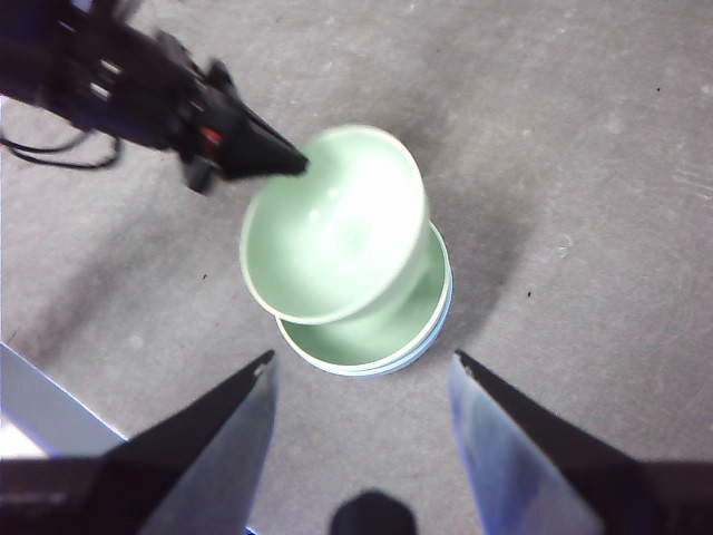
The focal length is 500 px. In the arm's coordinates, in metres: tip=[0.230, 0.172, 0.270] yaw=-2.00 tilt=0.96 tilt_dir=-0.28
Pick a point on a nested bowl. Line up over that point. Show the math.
Nested bowl: at (368, 340)
Spot straight below the gripper: (439, 505)
Offset right in the picture ≈ -0.043 m
Offset up in the picture ≈ 0.108 m
Picture right, in the arm's axes = (cos(yaw), sin(yaw)) = (cos(-2.00), sin(-2.00)) = (-0.416, -0.909)
Picture up, in the arm's axes = (-sin(yaw), cos(yaw)) = (0.909, -0.416)
Move = offset right · picture right + offset up · picture up = -0.043 · (-0.416, -0.909) + 0.108 · (0.909, -0.416) = (0.116, -0.006) m
Goal = tip + move = (0.230, 0.172) + (0.116, -0.006) = (0.346, 0.166) m
Distance to move = √(0.116² + (-0.006)²) = 0.116 m
Lined up to begin with (within 0.02 m)? 0.116 ≥ 0.02, so no
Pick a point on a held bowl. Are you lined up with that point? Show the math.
Held bowl: at (335, 223)
Spot straight below the gripper: (439, 505)
Offset right in the picture ≈ -0.055 m
Offset up in the picture ≈ 0.176 m
Picture right, in the arm's axes = (cos(yaw), sin(yaw)) = (cos(-2.00), sin(-2.00)) = (-0.416, -0.909)
Picture up, in the arm's axes = (-sin(yaw), cos(yaw)) = (0.909, -0.416)
Move = offset right · picture right + offset up · picture up = -0.055 · (-0.416, -0.909) + 0.176 · (0.909, -0.416) = (0.183, -0.023) m
Goal = tip + move = (0.230, 0.172) + (0.183, -0.023) = (0.413, 0.149) m
Distance to move = √(0.183² + (-0.023)²) = 0.184 m
Lined up (within 0.02 m)? 0.184 ≥ 0.02, so no
